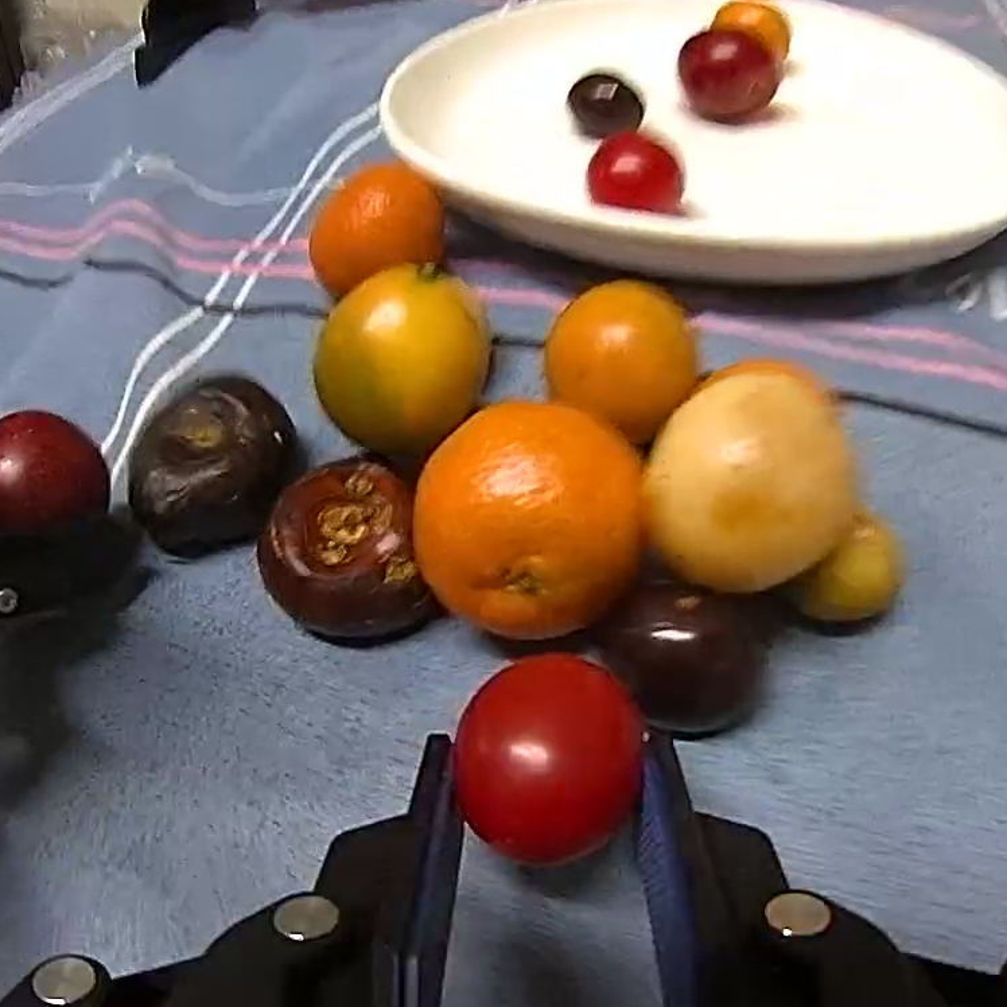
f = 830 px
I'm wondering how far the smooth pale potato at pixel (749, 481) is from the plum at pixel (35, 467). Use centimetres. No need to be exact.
I get 15 centimetres.

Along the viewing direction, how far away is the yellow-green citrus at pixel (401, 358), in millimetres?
The depth is 164 millimetres.

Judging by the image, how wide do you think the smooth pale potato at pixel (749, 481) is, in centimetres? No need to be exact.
roughly 4 centimetres

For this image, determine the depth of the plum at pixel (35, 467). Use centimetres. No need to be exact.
16 centimetres.

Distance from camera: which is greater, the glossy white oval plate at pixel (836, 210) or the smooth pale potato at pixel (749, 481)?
That would be the glossy white oval plate.

